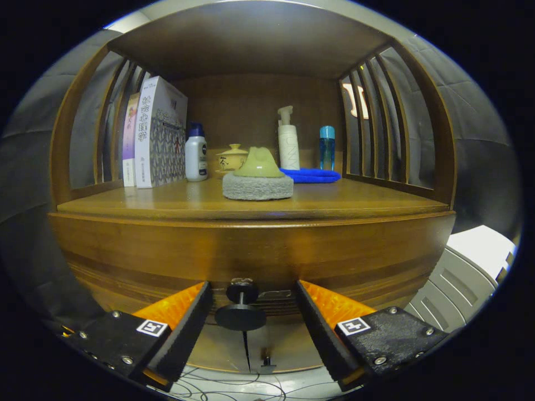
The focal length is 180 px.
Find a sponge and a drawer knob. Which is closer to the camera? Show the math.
Sponge: pixel (257, 175), depth ≈ 17.2 cm
Drawer knob: pixel (241, 313), depth ≈ 10.5 cm
Comparison: 10.5 < 17.2
Closer: drawer knob
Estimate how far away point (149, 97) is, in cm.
22.5
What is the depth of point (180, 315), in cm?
8.7
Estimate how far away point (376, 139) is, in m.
0.291
